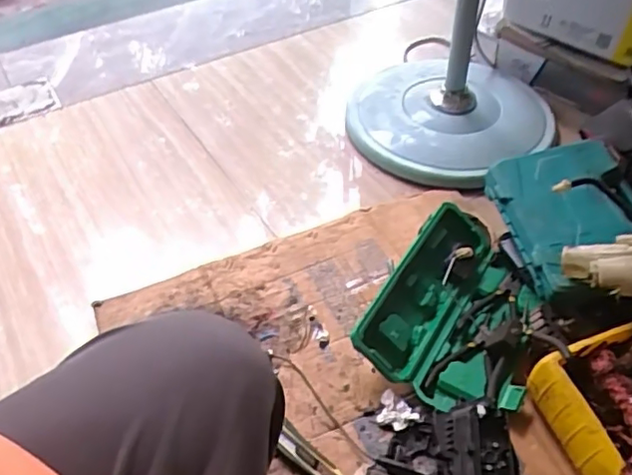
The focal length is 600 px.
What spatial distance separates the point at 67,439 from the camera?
0.322 m

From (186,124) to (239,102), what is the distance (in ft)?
0.373

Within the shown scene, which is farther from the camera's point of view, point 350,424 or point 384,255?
point 384,255

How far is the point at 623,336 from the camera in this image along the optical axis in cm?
72.9

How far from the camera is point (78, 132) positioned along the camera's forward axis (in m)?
1.150

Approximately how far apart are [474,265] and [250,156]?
0.457 m

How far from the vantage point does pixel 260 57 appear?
1.395 meters

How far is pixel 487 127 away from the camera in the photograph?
1114 mm

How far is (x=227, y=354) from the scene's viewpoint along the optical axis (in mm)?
355

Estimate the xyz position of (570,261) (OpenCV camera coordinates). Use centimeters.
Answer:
(32.5, 3.1, 76.5)

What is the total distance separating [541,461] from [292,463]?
0.971 feet

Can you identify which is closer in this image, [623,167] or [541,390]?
[541,390]

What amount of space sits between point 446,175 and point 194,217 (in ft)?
1.445

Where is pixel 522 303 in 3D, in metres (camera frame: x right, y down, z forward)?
(0.295, 0.095, 0.857)

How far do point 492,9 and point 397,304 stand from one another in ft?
2.453

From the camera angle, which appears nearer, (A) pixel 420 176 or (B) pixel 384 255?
(B) pixel 384 255

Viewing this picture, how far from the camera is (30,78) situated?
127.1cm

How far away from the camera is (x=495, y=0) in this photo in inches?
48.12

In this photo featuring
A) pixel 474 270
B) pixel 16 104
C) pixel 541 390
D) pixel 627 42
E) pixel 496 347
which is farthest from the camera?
pixel 16 104

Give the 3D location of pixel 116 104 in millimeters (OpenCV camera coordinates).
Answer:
(-409, -272, 1227)

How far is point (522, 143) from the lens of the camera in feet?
3.555

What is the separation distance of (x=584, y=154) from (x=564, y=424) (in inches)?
16.61

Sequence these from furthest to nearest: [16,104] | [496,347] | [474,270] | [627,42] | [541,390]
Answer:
1. [16,104]
2. [627,42]
3. [474,270]
4. [496,347]
5. [541,390]
